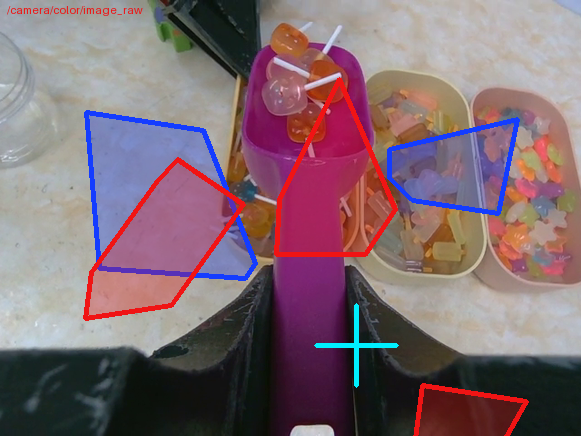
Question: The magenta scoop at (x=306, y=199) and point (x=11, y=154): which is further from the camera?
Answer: Point (x=11, y=154)

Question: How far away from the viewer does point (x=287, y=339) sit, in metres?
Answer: 0.110 m

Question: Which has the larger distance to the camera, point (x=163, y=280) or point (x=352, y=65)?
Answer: Point (x=163, y=280)

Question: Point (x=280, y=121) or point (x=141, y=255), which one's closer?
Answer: Point (x=280, y=121)

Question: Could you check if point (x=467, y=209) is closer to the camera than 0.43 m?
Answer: Yes

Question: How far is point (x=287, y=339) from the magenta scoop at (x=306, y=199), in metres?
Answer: 0.051 m

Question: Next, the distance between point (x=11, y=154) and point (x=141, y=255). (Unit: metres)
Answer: 0.133 m

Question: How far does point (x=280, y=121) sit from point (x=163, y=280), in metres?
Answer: 0.166 m

